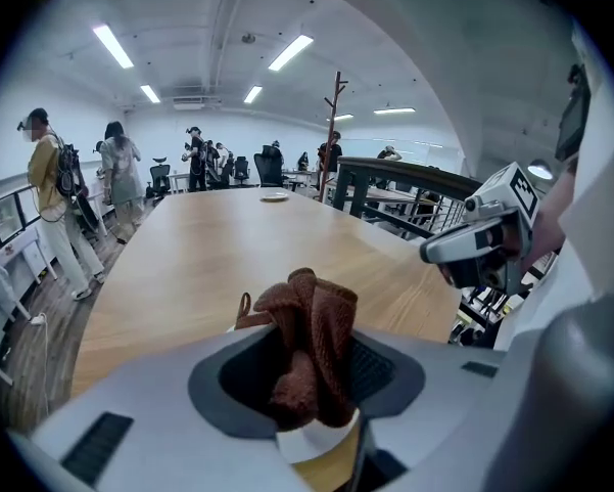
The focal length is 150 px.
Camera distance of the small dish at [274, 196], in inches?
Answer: 30.1 inches
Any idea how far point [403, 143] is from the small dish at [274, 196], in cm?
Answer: 457.4 centimeters
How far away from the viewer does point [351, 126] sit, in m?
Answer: 4.054 meters
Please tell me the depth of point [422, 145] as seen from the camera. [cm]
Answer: 304.3 centimeters
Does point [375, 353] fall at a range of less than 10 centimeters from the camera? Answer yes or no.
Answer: Yes
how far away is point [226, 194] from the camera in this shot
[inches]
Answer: 30.7 inches
